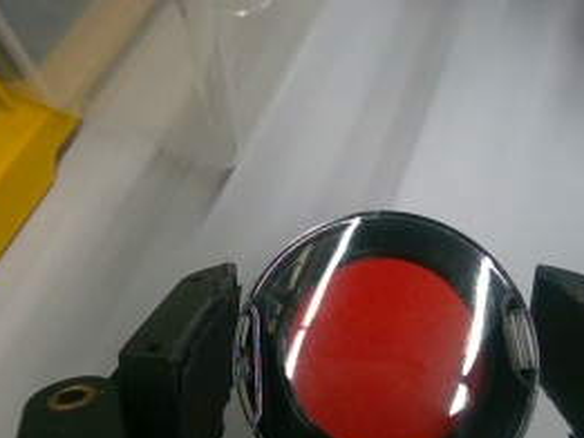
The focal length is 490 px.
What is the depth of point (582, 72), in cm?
23.1
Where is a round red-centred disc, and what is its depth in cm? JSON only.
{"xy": [383, 367], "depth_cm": 8.3}
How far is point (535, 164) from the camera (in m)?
0.207
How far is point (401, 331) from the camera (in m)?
0.085
